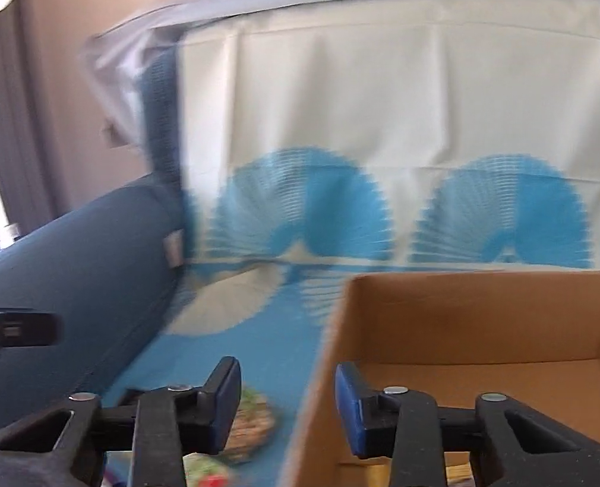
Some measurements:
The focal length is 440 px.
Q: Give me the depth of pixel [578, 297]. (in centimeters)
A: 36 centimeters
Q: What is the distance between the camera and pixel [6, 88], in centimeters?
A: 81 centimeters
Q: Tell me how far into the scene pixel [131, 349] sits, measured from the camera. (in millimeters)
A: 532 millimeters
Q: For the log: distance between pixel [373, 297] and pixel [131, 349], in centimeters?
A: 32 centimeters
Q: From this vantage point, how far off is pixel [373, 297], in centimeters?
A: 40 centimeters
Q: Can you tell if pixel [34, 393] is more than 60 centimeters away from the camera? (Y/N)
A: N
